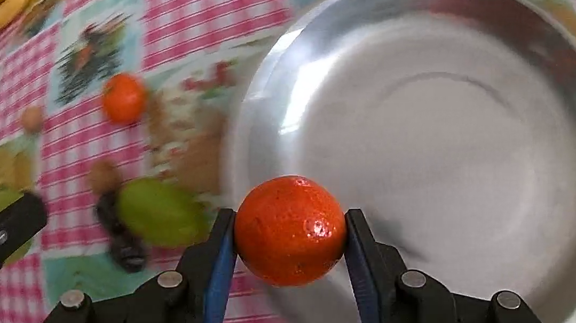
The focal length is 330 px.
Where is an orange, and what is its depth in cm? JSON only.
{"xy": [290, 224], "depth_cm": 10.2}
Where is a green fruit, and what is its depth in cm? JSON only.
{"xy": [159, 211], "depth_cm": 16.6}
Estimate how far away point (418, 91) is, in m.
0.19
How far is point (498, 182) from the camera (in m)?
0.16
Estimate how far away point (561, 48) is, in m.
0.15
